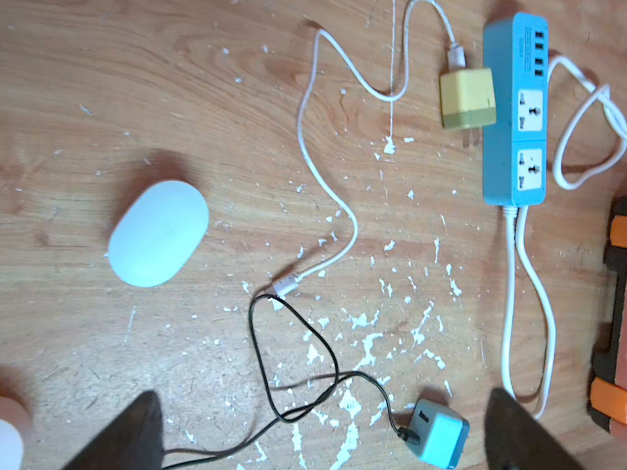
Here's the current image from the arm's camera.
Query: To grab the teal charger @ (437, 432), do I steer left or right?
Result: Right.
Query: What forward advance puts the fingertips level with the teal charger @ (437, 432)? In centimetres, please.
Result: 13.7 cm.
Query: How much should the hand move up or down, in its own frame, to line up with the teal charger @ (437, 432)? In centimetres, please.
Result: Down: 22.3 cm.
